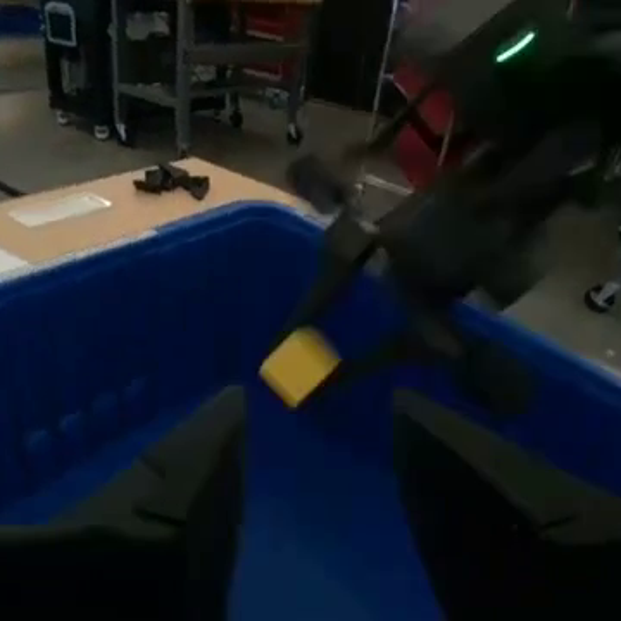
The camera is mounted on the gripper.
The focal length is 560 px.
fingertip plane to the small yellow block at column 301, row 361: 20 centimeters
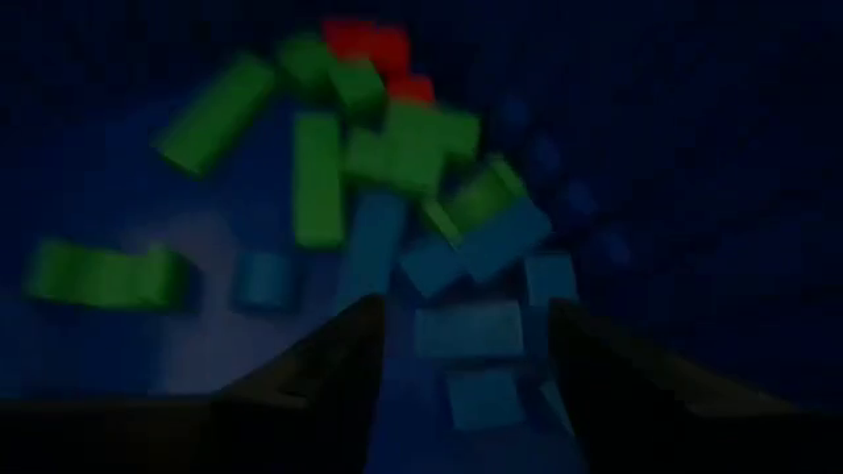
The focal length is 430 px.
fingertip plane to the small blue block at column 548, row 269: 12 centimeters
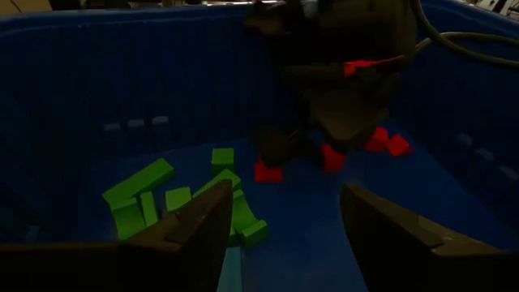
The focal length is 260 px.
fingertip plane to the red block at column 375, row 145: 29 centimeters
